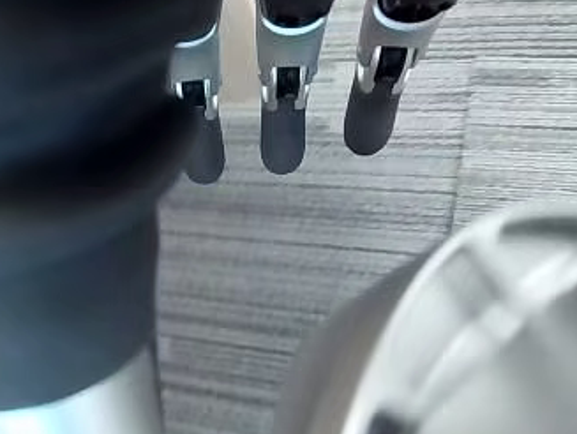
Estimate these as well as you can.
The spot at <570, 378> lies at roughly 3.7 inches from the camera.
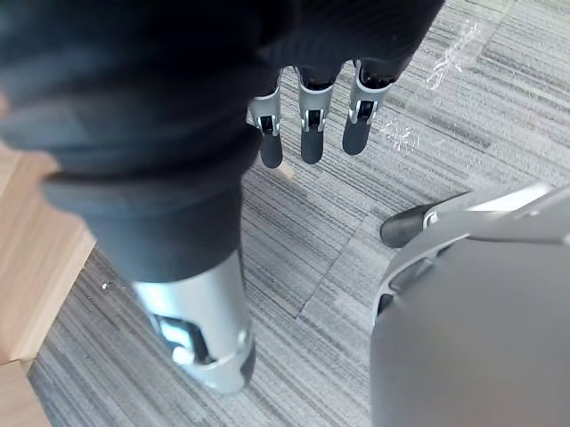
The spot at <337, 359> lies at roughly 22.0 inches from the camera.
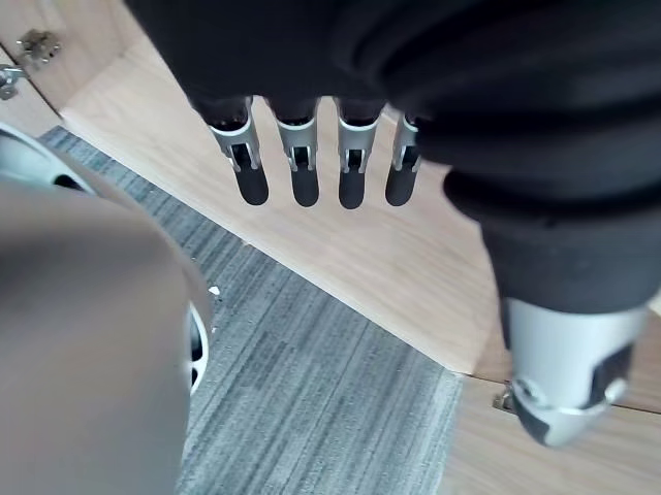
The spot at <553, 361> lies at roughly 2.2 inches from the camera.
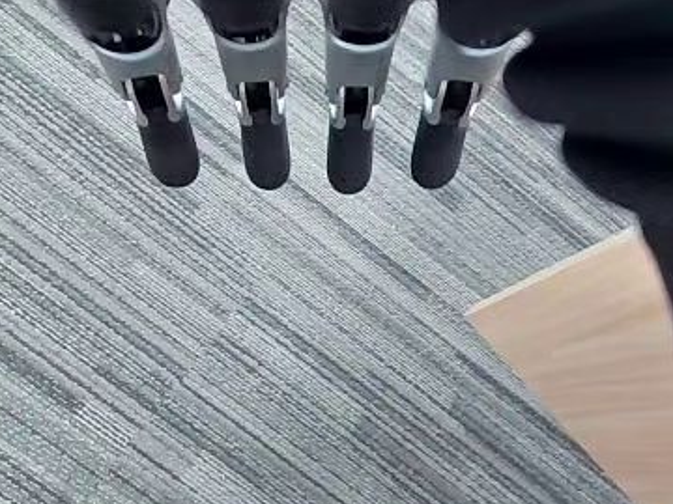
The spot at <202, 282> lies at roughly 20.9 inches from the camera.
